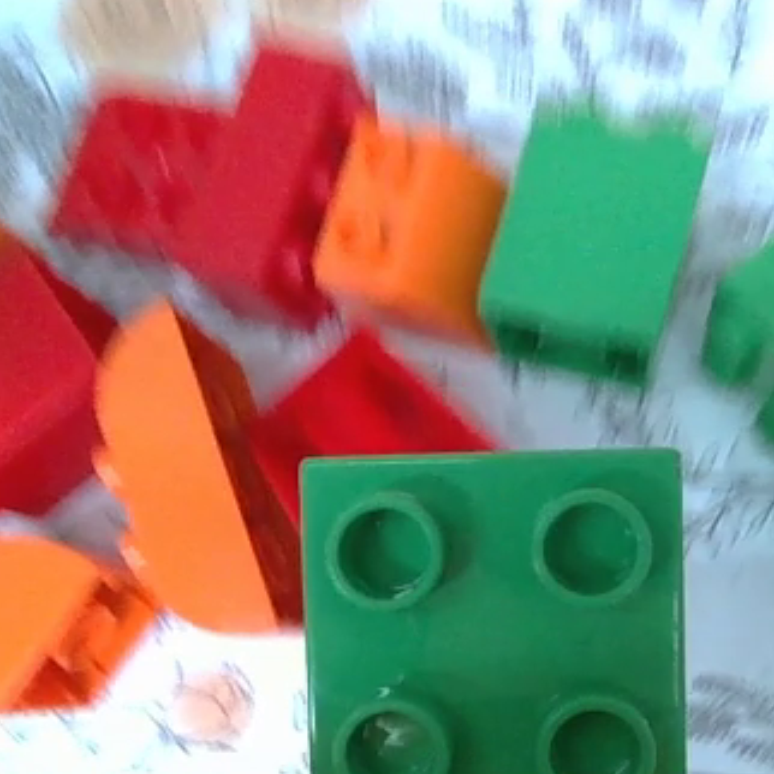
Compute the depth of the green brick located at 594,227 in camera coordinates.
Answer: 15.9 cm
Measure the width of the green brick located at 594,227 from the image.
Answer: 3.2 cm
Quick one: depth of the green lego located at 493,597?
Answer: 7.3 cm
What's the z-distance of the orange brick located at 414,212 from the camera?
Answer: 16.7 cm
